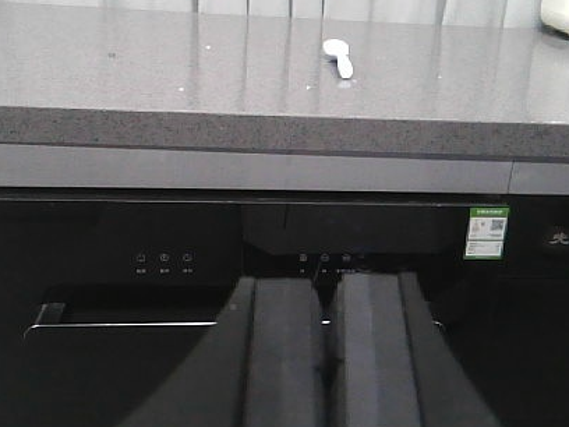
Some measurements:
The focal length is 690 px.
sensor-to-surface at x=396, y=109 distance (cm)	74.2
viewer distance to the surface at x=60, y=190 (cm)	73.9
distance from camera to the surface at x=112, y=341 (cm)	79.6
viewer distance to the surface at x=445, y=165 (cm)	74.3
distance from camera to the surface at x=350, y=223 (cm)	76.4
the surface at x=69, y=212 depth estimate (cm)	74.2
